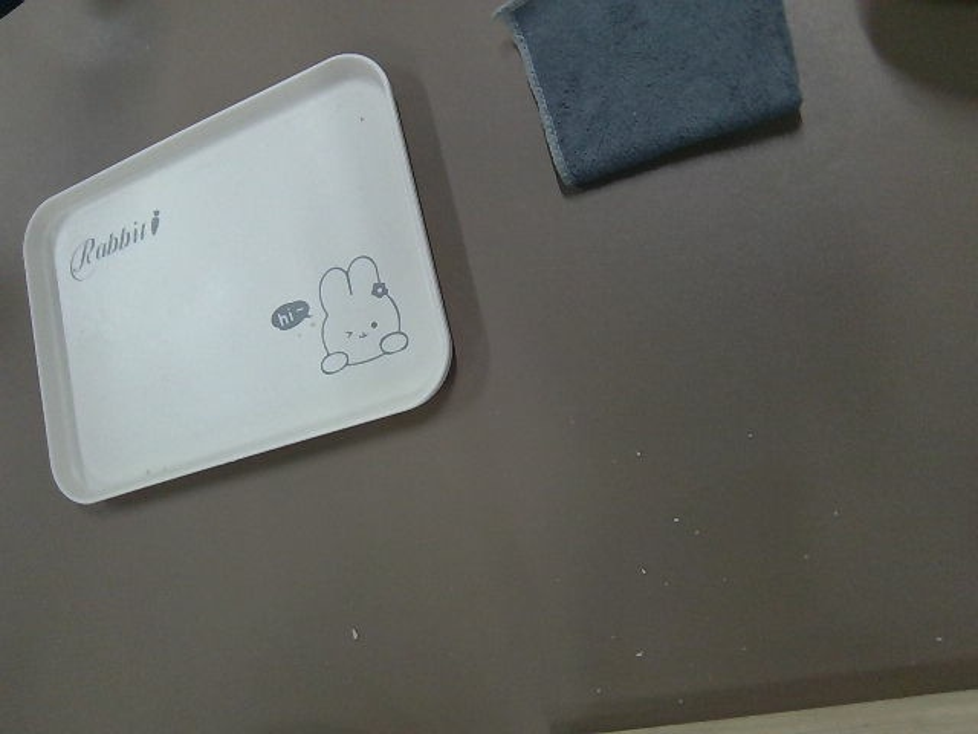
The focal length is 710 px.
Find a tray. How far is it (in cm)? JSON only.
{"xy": [236, 298], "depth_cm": 45.5}
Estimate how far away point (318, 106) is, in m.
0.444
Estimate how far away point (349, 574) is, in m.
0.412
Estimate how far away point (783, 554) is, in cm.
33.1
